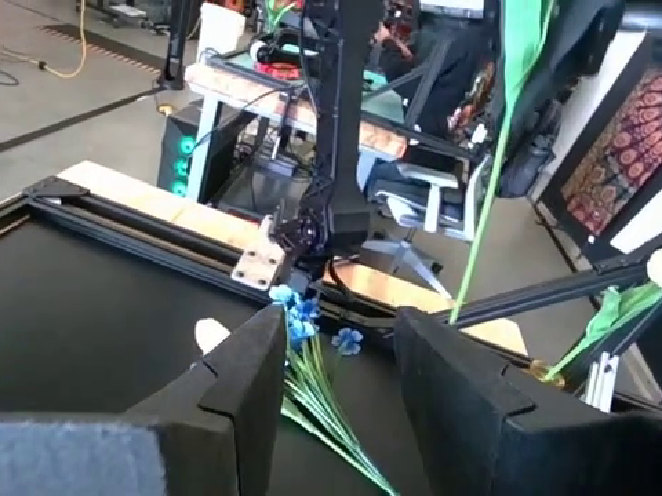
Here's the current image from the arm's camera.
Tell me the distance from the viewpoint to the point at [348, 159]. about 1.6 ft
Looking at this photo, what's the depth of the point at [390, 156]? about 5.1 ft
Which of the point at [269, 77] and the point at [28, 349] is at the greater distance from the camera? the point at [269, 77]
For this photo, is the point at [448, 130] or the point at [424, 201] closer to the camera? the point at [448, 130]
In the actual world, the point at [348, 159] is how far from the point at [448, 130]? about 4.4 ft
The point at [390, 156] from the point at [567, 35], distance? about 4.3 ft
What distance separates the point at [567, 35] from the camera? about 0.8 ft
